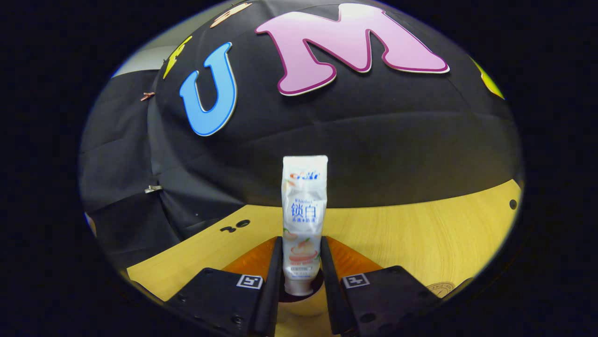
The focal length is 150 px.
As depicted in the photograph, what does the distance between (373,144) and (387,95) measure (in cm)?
11.3

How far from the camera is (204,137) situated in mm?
421

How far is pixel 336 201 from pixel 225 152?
1.211ft

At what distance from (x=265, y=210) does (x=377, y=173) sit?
36.3cm

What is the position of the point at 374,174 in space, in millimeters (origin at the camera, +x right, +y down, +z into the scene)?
(160, 5, 293)

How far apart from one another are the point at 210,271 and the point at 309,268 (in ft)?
0.278

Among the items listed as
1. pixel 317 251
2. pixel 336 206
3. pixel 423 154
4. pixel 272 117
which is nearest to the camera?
pixel 317 251

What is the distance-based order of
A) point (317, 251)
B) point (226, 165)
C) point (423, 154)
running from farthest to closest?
point (226, 165) → point (423, 154) → point (317, 251)

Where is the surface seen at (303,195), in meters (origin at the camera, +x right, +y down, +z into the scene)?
(0.003, 0.020, 0.116)

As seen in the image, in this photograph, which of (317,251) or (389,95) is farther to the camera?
(389,95)

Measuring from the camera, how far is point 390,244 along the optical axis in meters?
0.202

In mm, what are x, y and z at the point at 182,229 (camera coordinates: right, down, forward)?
(-684, 375, 617)

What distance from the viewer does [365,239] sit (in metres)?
0.241

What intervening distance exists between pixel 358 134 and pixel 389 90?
119 millimetres

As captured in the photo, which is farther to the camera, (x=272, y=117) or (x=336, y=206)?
(x=336, y=206)

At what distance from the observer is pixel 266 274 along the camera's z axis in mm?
75

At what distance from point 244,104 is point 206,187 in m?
0.439

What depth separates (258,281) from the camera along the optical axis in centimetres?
6.2

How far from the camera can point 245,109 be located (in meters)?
0.326

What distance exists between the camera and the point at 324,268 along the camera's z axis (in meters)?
0.084

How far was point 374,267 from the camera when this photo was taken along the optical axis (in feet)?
0.247

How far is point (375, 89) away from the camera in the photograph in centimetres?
20.3
